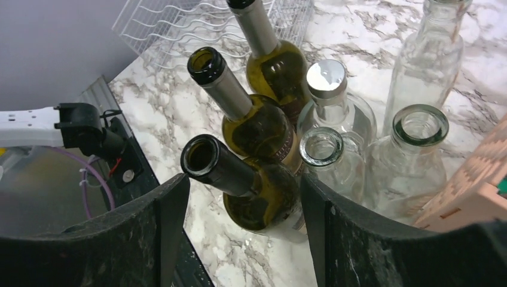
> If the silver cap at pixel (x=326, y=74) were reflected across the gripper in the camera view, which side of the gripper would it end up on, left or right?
Left
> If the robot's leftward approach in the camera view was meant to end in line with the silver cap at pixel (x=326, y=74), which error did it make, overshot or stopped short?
Overshot
